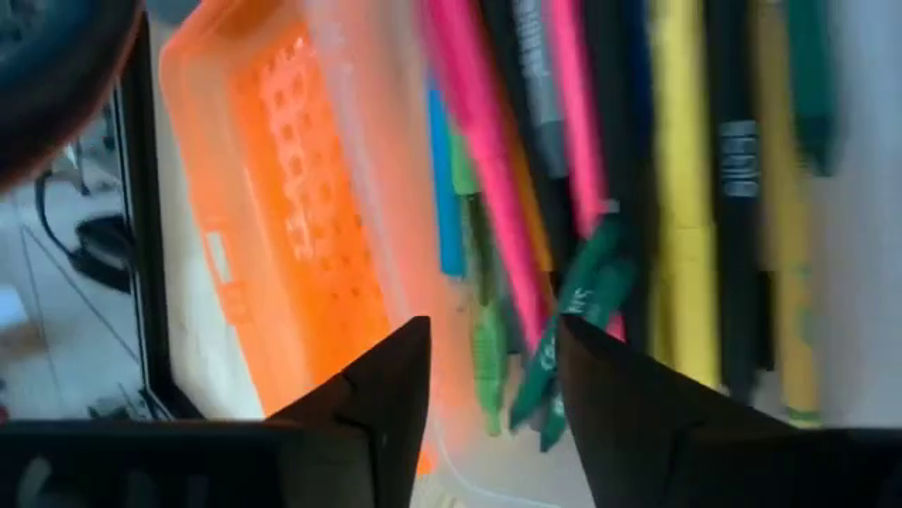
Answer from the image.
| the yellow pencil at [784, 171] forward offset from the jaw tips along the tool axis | 1 centimetre. |
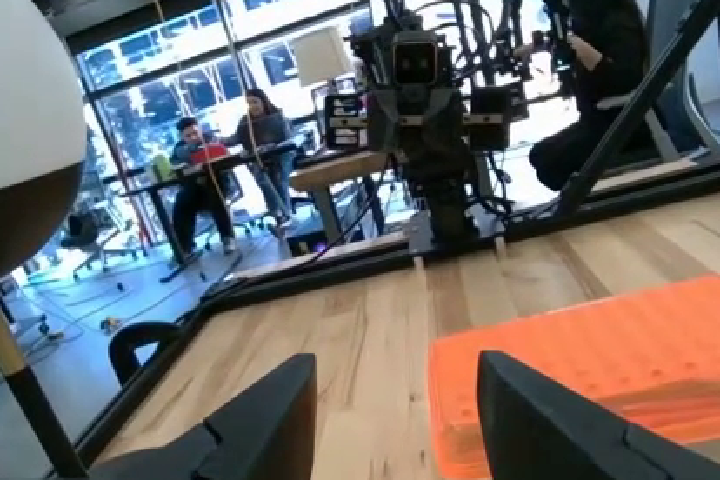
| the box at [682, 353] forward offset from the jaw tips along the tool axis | 17 centimetres. |
